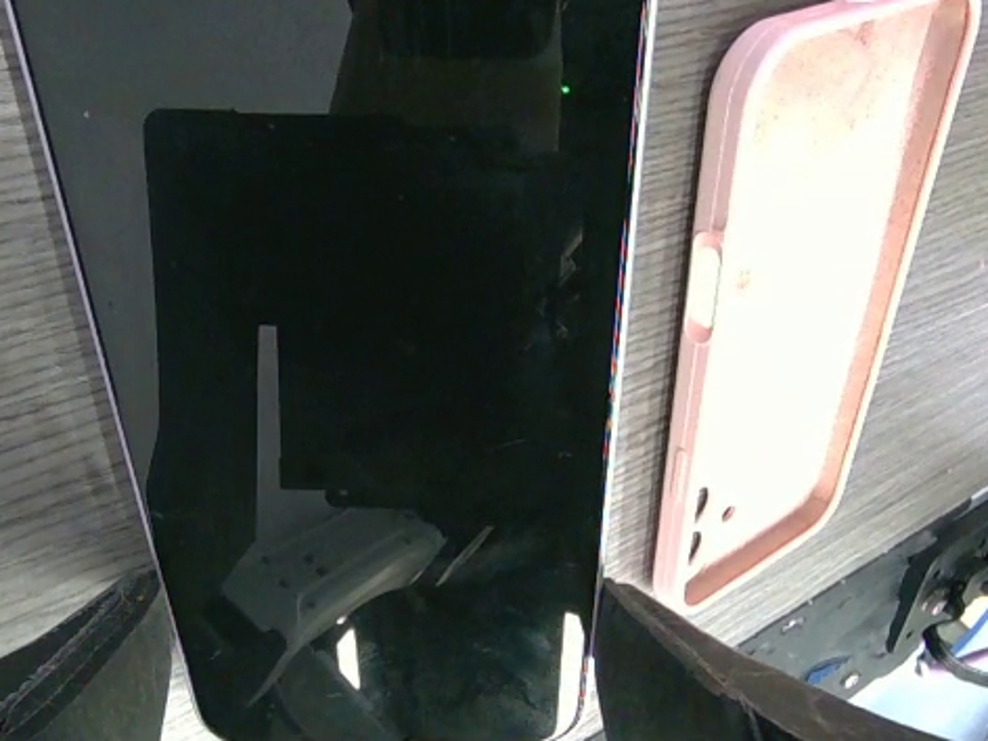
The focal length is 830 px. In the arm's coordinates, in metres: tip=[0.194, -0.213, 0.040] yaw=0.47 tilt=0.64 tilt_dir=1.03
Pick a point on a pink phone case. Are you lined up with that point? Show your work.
Pink phone case: pixel (832, 101)
Going straight down, the gripper lands at: (385, 595)
Error right in the picture ≈ 0.137 m
Error up in the picture ≈ 0.074 m
Picture right, in the arm's axes = (cos(yaw), sin(yaw)) = (cos(0.47), sin(0.47)) = (0.892, 0.453)
Picture up, in the arm's axes = (-sin(yaw), cos(yaw)) = (-0.453, 0.892)
Move = error right × picture right + error up × picture up = 0.137 × (0.892, 0.453) + 0.074 × (-0.453, 0.892) = (0.089, 0.128) m
New position = tip + move = (0.194, -0.213) + (0.089, 0.128) = (0.283, -0.085) m
Length of the move = √(0.089² + 0.128²) = 0.156 m
Lined up (within 0.02 m)? 0.156 ≥ 0.02, so no
